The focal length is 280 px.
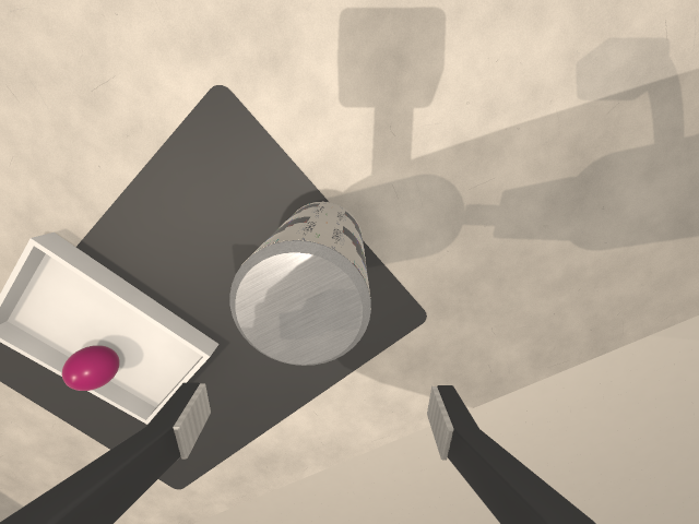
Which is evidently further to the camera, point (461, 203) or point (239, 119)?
point (461, 203)

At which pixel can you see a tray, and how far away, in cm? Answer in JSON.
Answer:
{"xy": [87, 316], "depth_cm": 26.8}

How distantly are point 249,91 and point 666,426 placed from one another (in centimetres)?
191.5

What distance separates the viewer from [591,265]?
25.1 cm

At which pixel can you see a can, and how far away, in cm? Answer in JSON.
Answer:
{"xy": [305, 288], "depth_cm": 12.5}

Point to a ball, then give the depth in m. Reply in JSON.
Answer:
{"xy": [91, 368], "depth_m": 0.249}

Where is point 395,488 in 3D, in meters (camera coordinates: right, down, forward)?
(0.221, 1.081, 1.351)

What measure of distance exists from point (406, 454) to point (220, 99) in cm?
149.1

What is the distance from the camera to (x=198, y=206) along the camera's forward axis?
9.23 inches

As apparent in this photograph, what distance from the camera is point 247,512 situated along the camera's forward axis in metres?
1.423

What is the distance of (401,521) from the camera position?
4.719 ft

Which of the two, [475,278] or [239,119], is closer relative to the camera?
[239,119]

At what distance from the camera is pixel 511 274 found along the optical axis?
0.835 feet

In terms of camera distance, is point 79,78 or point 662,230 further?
point 662,230

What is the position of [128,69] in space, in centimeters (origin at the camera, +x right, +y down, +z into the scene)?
(-15.7, -13.7, 20.2)

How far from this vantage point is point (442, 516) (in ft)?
4.670

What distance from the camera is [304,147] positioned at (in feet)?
0.718

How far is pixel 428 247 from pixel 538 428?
55.68 inches

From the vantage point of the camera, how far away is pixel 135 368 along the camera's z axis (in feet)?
0.949

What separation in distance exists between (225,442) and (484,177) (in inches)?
15.30
